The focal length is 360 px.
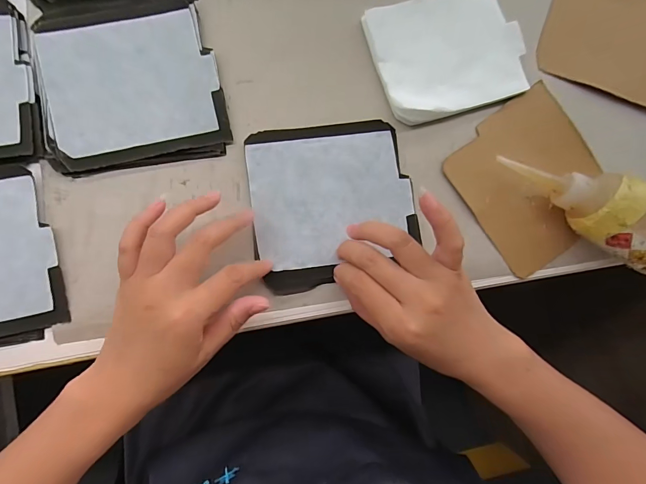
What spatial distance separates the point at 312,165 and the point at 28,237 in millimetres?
229

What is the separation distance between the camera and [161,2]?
29.5cm

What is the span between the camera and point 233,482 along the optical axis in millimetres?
256

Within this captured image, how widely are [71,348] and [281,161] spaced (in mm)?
222

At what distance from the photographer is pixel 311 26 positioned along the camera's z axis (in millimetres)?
319

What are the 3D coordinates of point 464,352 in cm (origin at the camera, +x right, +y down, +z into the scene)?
(9.8, 7.6, 26.2)

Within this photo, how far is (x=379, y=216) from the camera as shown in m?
0.311

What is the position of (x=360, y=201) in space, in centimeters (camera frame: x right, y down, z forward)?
(3.1, -3.5, 30.9)

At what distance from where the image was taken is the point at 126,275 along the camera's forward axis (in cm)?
24.5

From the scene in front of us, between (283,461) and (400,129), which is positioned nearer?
(283,461)

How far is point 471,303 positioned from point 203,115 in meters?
0.256

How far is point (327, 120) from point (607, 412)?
0.324 meters

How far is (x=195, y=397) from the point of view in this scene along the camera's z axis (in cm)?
39.5

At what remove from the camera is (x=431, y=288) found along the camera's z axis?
244mm

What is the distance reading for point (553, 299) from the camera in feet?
1.860

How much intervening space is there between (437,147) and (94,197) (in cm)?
29.5

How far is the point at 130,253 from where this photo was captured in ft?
0.784

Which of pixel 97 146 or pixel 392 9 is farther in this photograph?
pixel 392 9

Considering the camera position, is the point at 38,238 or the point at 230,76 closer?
the point at 38,238

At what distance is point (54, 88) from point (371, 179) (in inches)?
10.52

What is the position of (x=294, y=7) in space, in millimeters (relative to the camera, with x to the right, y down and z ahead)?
(-26, -213, 321)
